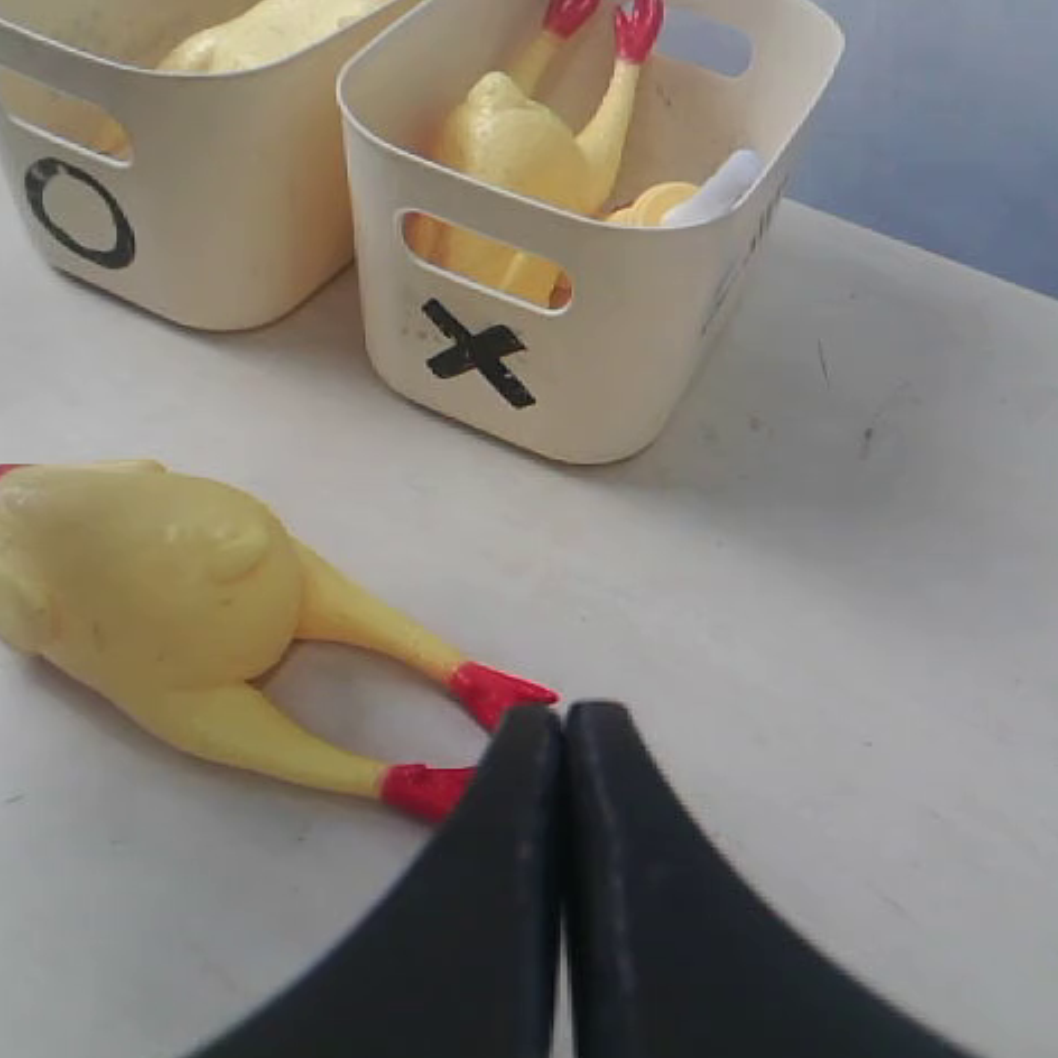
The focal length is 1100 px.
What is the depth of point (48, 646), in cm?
38.9
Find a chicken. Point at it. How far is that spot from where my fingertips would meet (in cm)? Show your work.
Where the fingertips would meet: pixel (558, 782), depth: about 12.0 cm
Chicken: pixel (155, 581), depth: about 37.2 cm
Forward = object depth - fingertip depth = 37.2 - 12.0 = 25.2 cm
Right of the fingertips: about -13.6 cm
Down from the fingertips: about -0.1 cm
Total distance = sqrt(forward^2 + right^2 + down^2) = sqrt(25.2^2 + (-13.6)^2 + (-0.1)^2) = 28.6 cm
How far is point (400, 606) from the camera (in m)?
0.46
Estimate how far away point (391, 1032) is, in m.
0.06
